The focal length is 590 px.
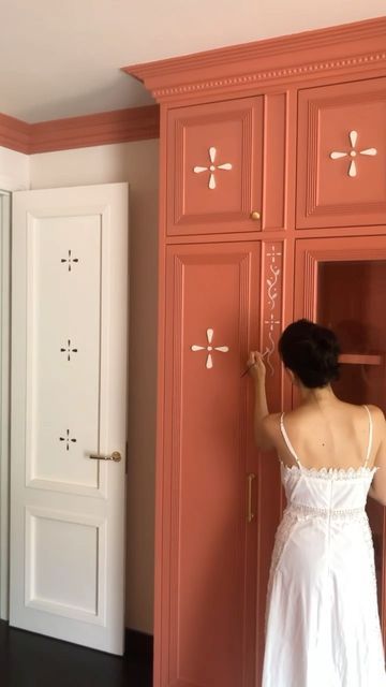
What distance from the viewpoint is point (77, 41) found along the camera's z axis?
202 cm

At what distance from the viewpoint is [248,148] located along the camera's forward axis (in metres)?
2.08

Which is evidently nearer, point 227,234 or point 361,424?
point 361,424

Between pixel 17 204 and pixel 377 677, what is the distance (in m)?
2.42

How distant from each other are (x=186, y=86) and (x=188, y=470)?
141 cm

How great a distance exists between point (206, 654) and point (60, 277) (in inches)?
66.9

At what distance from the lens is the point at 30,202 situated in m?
2.80

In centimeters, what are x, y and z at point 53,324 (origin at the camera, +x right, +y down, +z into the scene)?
(-66, -9, 279)

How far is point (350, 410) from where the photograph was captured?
180 centimetres

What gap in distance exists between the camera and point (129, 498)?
2.81 m

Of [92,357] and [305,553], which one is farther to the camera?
[92,357]

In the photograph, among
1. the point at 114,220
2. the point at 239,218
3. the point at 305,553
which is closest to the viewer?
the point at 305,553

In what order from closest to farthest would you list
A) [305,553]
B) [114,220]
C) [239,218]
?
1. [305,553]
2. [239,218]
3. [114,220]

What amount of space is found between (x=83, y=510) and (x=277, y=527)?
1.03m

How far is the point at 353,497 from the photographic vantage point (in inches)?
70.1

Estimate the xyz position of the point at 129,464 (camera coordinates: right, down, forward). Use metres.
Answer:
(-0.30, 0.57, 2.80)

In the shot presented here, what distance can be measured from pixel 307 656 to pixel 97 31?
6.77 ft

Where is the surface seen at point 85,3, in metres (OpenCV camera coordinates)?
(-0.32, -1.01, 1.77)

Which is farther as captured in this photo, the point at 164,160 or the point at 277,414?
the point at 164,160

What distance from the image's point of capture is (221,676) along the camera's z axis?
220 cm

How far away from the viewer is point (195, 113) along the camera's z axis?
217cm

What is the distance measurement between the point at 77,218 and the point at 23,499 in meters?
1.37

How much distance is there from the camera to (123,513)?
8.71 ft
